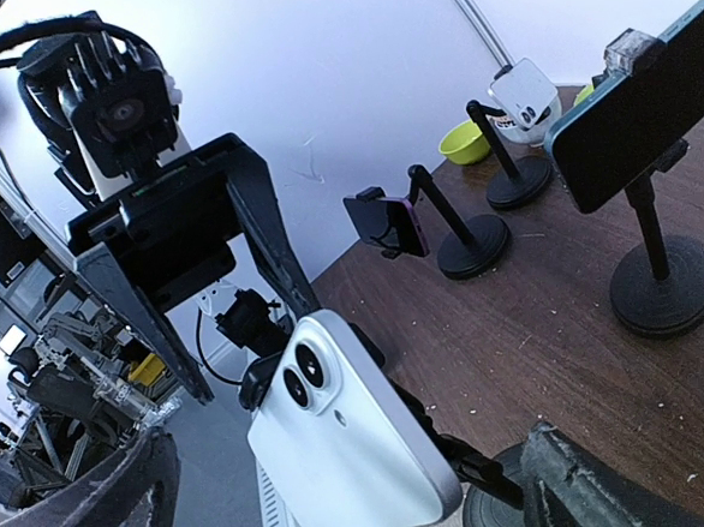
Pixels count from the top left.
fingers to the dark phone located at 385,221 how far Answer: 0.383 m
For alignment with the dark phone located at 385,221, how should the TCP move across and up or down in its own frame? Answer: 0.047 m to the right; 0.084 m down
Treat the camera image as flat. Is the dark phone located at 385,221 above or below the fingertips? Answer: above
